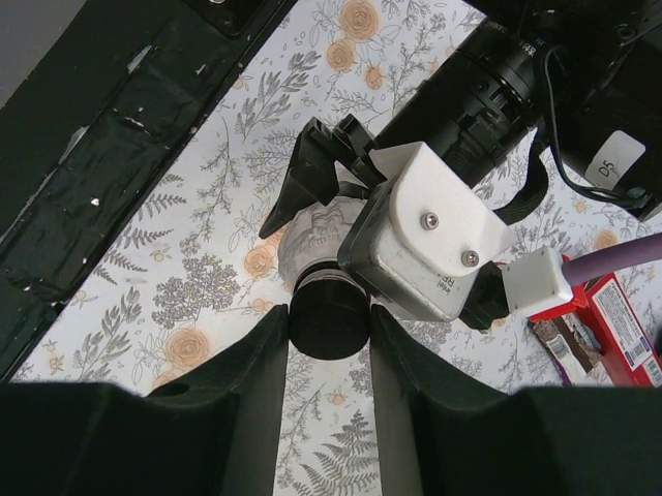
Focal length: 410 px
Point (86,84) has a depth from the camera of 0.337 m.
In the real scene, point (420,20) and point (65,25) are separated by 0.323 m, point to point.
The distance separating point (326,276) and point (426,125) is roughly 0.094 m.
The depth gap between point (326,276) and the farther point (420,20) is 0.262 m.
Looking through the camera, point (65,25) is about 0.329 m away.
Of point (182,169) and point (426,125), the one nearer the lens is point (426,125).
